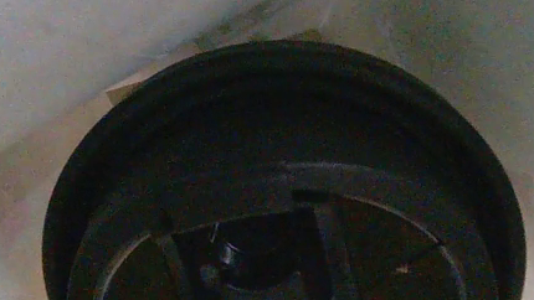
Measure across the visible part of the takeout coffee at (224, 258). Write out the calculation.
Actual size ≈ 8.4 cm
Opposite edges: (44, 258), (524, 258)
Size in pixels = 524 - 44 = 480 px
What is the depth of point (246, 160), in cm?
6.4
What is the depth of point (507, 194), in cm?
8.0
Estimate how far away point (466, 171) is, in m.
0.080
